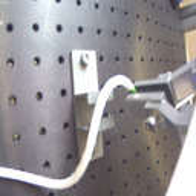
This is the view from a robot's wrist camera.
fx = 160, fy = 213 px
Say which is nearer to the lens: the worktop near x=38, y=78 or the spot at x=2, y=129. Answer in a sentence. The spot at x=2, y=129 sits closer.
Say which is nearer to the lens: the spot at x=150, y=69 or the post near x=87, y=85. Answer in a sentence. The post near x=87, y=85 sits closer.
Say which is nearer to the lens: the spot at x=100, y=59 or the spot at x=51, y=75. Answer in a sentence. The spot at x=51, y=75 sits closer.
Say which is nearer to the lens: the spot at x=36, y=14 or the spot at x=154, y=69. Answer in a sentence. The spot at x=36, y=14 sits closer.
